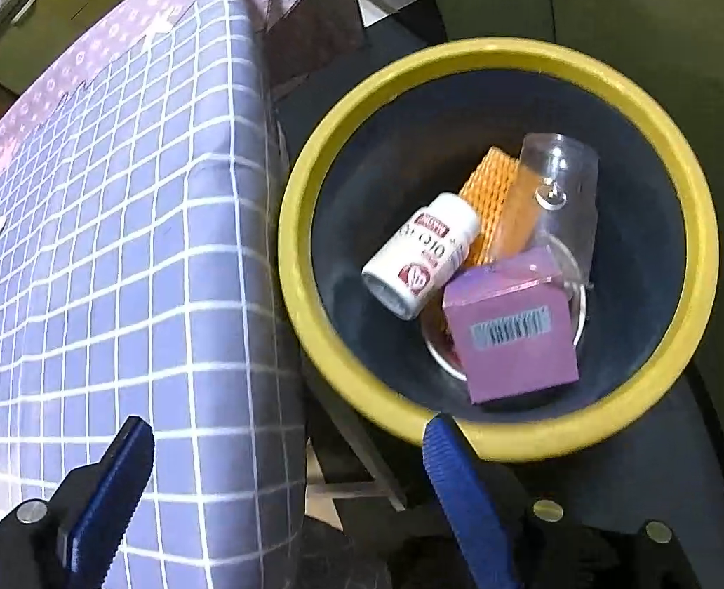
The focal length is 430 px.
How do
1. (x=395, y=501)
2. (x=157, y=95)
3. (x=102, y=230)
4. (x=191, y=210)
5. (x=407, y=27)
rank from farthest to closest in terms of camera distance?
(x=407, y=27) → (x=395, y=501) → (x=157, y=95) → (x=102, y=230) → (x=191, y=210)

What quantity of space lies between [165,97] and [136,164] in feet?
0.18

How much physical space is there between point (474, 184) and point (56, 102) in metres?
0.41

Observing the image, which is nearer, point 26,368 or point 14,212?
point 26,368

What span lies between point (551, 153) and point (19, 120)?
0.52 metres

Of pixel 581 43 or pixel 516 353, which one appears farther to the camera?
pixel 581 43

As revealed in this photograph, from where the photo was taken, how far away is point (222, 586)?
0.453 feet

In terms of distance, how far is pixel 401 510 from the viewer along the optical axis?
30.32 inches

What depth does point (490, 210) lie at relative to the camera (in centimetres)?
29.3

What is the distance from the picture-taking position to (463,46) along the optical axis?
0.23 m

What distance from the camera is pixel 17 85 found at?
1.15 metres

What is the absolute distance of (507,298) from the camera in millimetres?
249

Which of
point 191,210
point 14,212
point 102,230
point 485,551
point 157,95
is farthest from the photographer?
point 14,212

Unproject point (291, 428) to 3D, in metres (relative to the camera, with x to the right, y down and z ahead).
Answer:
(-0.033, 0.065, 0.201)

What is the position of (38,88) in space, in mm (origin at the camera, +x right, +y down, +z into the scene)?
(-343, -240, 338)

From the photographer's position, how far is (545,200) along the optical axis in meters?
0.24

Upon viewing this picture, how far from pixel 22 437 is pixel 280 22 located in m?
0.45

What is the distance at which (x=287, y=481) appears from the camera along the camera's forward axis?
0.614ft

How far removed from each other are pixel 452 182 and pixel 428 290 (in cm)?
9.2

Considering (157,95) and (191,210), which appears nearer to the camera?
(191,210)

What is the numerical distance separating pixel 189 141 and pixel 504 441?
0.22m

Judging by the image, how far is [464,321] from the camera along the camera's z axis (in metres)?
0.26

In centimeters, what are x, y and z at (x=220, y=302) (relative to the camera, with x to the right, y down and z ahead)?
(-6.2, 0.3, 18.2)
